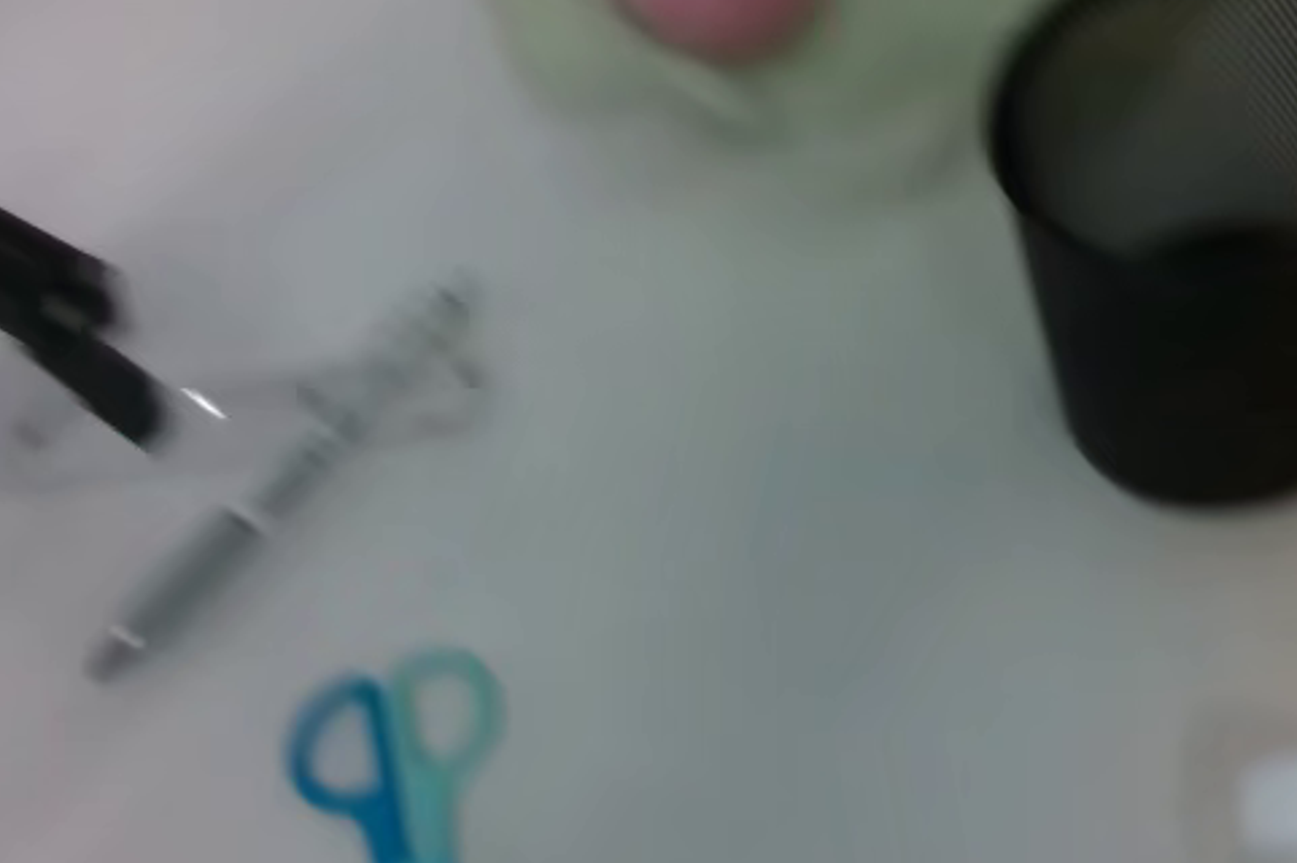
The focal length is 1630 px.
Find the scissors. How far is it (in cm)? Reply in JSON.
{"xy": [403, 815], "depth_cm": 38.5}
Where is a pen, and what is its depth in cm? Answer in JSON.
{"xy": [230, 538], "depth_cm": 43.4}
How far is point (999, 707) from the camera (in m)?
0.36
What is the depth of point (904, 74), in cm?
44.5
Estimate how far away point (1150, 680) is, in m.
0.35
